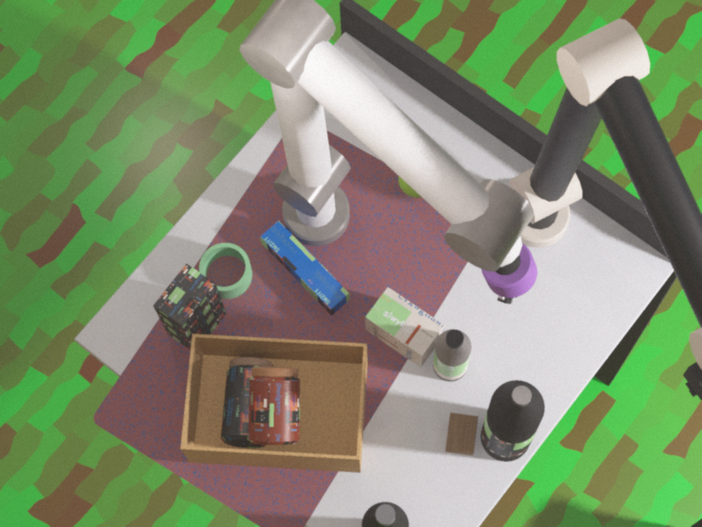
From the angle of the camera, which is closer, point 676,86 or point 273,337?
point 273,337

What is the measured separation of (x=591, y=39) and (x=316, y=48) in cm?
37.7

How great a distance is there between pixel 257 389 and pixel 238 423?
9.6cm

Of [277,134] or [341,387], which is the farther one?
[277,134]

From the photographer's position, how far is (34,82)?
3.735 m

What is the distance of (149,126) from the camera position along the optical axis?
3686mm

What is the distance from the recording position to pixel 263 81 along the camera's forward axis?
3721mm

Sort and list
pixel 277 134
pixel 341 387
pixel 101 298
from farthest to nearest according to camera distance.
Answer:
pixel 101 298 → pixel 277 134 → pixel 341 387

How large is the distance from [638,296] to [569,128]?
1.828 ft

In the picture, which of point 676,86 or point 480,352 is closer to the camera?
point 480,352

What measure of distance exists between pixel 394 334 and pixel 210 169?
1292 millimetres

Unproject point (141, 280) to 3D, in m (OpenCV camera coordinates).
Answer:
(-0.383, 0.031, 2.609)

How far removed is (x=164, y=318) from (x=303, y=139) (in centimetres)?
43.0

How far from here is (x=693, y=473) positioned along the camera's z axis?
336.7cm

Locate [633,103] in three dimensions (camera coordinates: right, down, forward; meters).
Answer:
(0.383, -0.216, 1.930)

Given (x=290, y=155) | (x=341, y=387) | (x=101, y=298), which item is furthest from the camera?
(x=101, y=298)

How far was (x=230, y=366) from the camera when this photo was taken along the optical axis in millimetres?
2489

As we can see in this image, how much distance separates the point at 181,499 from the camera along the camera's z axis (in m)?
3.373

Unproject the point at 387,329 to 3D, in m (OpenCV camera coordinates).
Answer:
(0.063, 0.115, 2.485)

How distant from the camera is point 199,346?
2501mm

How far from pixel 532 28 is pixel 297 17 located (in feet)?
6.222

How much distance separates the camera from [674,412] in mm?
3415

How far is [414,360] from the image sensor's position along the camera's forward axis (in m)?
2.527
